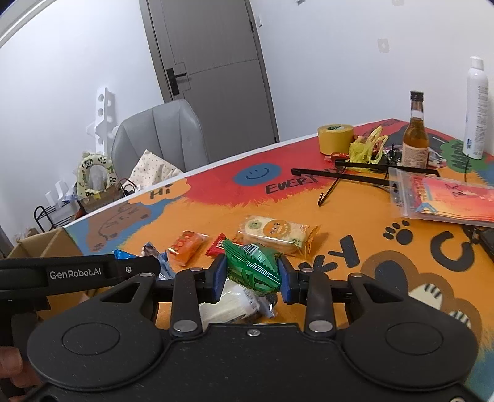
Prompt: To push the yellow tape roll away from the small orange packet at column 185, row 245, which side of the yellow tape roll does my hand go on, right or left, from the camera's view?
Response: Left.

Prompt: After a quarter turn clockwise of the image, which of the small orange packet at column 185, row 245 or the yellow tape roll lies closer to the left edge?
Response: The small orange packet.

Prompt: Would a block dropped immediately to the image-left of the small orange packet at column 185, row 245 crowd the space between the small orange packet at column 185, row 245 and the rice-cracker pack?
Response: No.

Prompt: Should I tell a person facing the camera to turn to their right from the brown bottle at column 415, row 136 to find the yellow tape roll?
Response: Yes.

Prompt: Were the two exactly the same model, which would appear bigger in this gripper's view, the yellow tape roll or the rice-cracker pack?
Response: The rice-cracker pack.

Prompt: If the robot visits the brown bottle at column 415, row 136 first and then the green snack packet at column 253, row 269, which way does it travel between them, left or right?
Response: Left.

